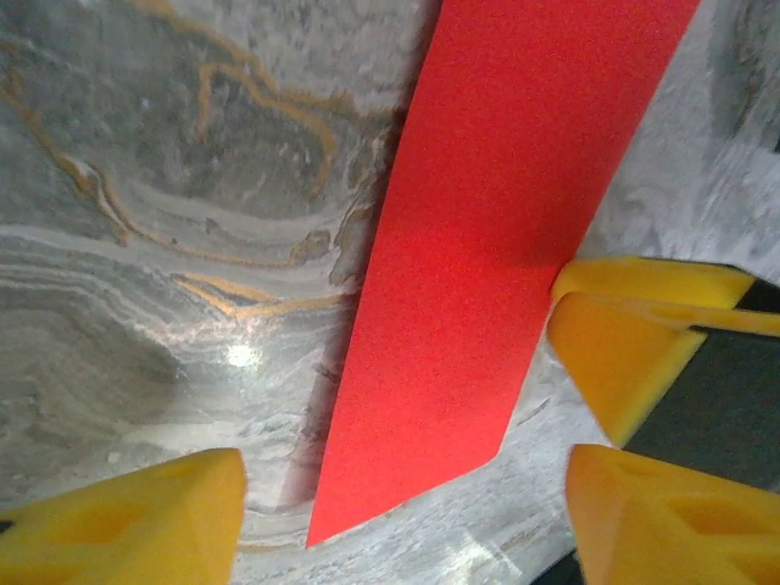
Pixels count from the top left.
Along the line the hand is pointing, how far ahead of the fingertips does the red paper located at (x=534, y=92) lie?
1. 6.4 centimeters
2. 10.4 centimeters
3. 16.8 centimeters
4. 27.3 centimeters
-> 1. 6.4 centimeters
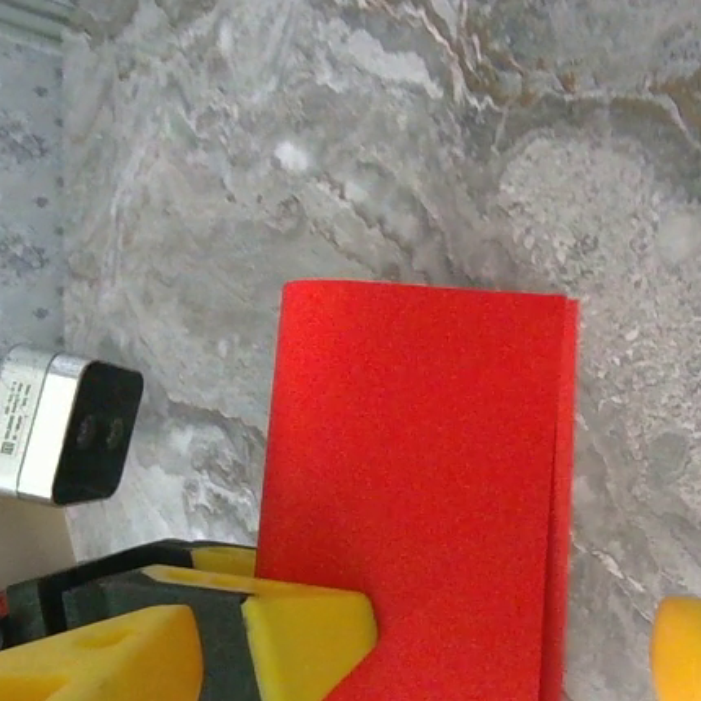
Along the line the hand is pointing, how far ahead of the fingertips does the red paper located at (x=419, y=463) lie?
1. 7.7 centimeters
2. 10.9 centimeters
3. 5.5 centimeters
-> 1. 7.7 centimeters
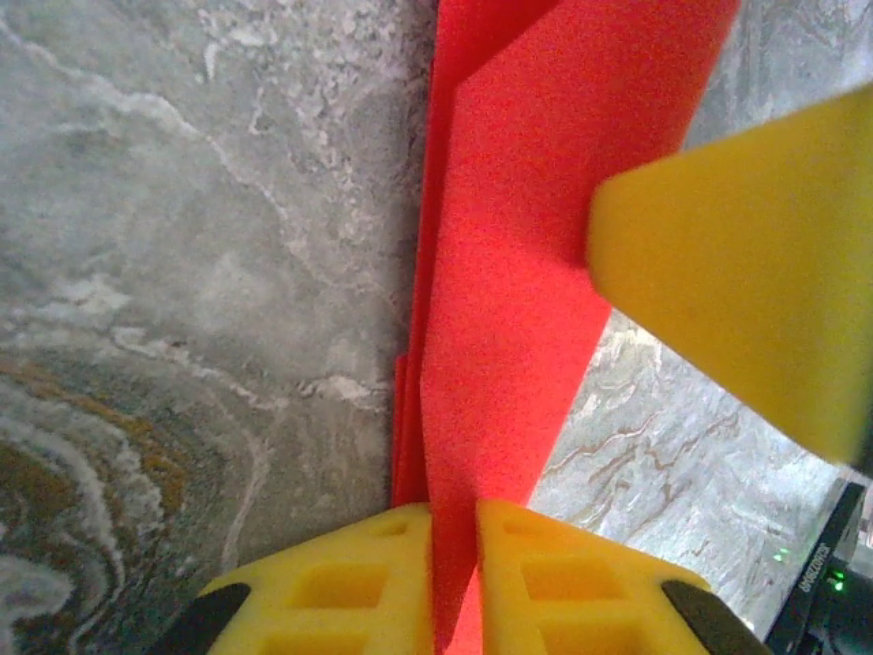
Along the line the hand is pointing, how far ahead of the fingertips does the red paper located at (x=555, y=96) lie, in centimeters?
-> 1.5 centimeters
